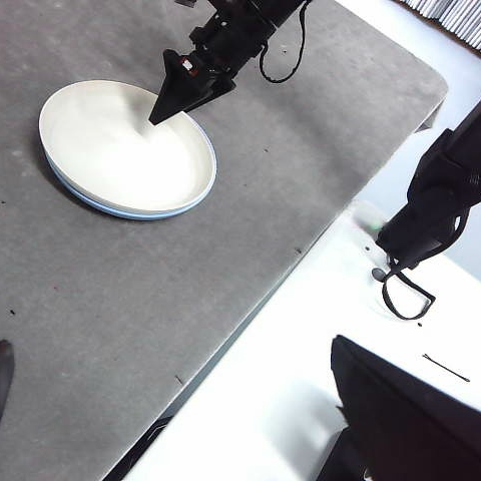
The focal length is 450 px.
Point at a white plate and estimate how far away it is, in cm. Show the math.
Pixel: (133, 165)
Endpoints: (47, 101), (201, 199)
Apparent size = sqrt((201 - 47)**2 + (199 - 101)**2) = 183 px
Physical size ~ 20.3 cm
Depth = focal length * physical size / apparent size = 450 * 20.3 / 183 = 49.9 cm
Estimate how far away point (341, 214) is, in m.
0.590
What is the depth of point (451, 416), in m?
0.080
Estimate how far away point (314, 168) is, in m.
0.626
